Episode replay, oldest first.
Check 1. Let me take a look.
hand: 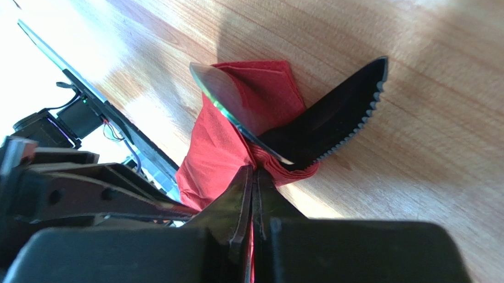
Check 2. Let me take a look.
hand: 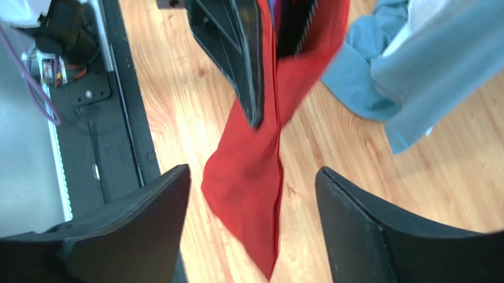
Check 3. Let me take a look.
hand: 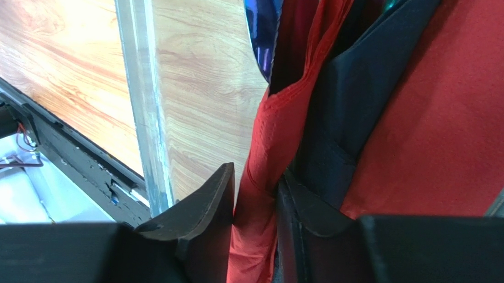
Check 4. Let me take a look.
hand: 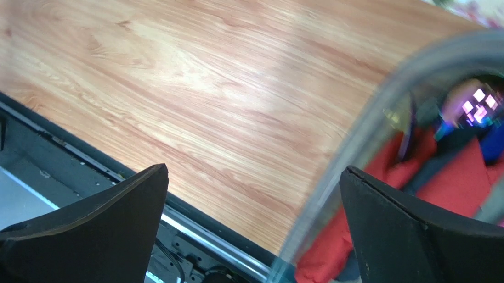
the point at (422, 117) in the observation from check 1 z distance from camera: 6.4 centimeters
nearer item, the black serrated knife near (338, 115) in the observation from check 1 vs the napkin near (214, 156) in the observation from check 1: The black serrated knife
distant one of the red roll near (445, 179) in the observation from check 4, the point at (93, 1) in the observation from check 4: The point at (93, 1) in the observation from check 4
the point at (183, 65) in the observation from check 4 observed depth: 37.4 centimeters
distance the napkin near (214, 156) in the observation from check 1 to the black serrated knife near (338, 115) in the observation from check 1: 8.9 centimeters
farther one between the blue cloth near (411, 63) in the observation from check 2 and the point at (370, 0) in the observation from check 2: The point at (370, 0) in the observation from check 2
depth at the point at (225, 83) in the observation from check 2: 53.5 centimeters
